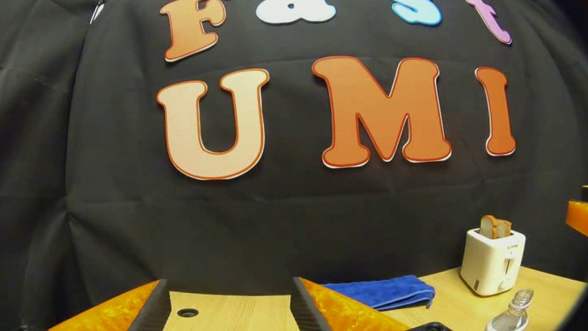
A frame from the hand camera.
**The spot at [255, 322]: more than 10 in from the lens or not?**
yes

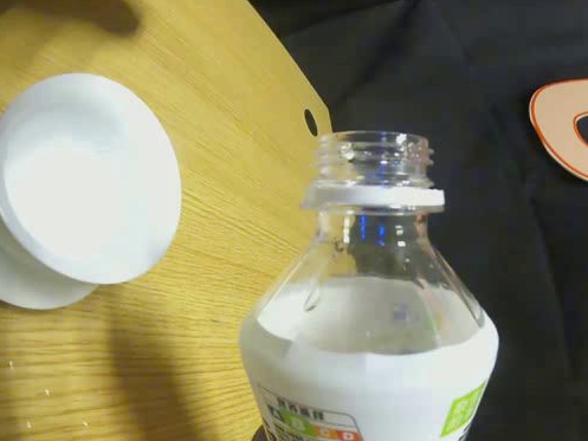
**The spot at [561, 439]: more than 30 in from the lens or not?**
no

